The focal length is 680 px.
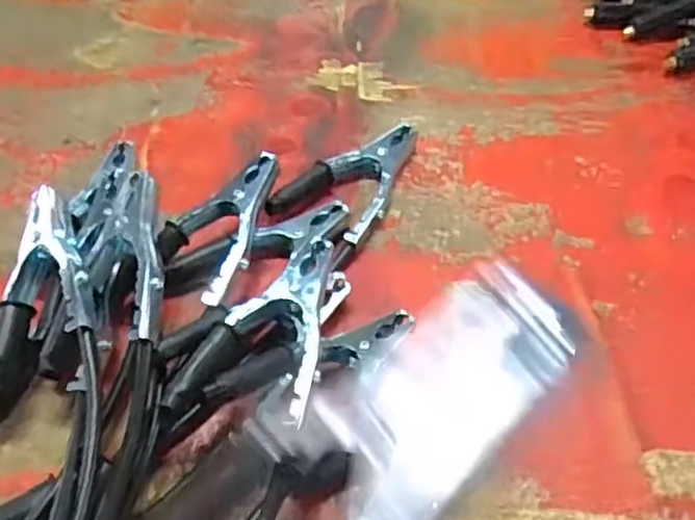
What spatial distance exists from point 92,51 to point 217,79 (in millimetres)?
148

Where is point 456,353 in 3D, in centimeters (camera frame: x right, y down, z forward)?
(2.7, 2.3, 16.8)

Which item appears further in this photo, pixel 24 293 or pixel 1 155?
pixel 1 155

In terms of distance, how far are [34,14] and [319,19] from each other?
12.40 inches

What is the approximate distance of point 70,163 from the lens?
1.962ft

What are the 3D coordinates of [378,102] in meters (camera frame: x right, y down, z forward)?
(0.029, -0.149, 0.641)

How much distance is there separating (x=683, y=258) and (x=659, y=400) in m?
0.133

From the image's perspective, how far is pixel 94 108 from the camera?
64.8 cm

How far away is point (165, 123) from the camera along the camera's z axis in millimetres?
630

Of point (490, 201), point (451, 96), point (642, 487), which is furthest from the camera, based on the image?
point (451, 96)

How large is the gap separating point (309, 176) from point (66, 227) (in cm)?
18.8

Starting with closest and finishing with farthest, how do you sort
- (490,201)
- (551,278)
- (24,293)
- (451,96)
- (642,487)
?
(642,487) < (24,293) < (551,278) < (490,201) < (451,96)

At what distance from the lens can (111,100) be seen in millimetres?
657

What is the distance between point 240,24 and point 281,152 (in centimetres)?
21.7

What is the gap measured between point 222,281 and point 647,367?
29.6cm

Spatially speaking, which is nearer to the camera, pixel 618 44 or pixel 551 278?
pixel 551 278

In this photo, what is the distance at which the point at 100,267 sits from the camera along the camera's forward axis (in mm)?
455

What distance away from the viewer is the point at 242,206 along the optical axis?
49.7 cm

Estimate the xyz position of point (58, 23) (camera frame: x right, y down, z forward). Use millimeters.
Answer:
(-311, -255, 727)

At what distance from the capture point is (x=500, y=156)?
23.22 inches

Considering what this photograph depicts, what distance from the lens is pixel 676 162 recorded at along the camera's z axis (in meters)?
0.583

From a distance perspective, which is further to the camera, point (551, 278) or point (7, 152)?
point (7, 152)

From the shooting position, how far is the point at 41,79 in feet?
2.215
